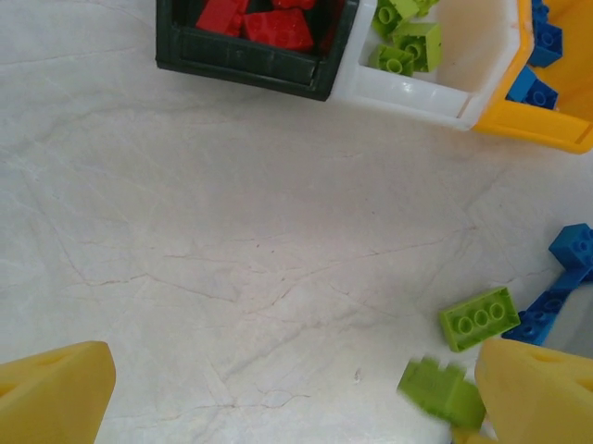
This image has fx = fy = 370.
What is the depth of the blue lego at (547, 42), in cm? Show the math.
True size ~ 3.9 cm
Edges: (544, 66), (550, 24)
Size in pixels = sqrt((550 - 544)**2 + (66 - 24)**2) = 42 px
Distance from the camera = focal length * true size / size in pixels = 370 * 3.9 / 42 = 34.4 cm
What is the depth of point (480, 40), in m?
0.276
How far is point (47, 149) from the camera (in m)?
0.236
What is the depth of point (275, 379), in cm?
24.5
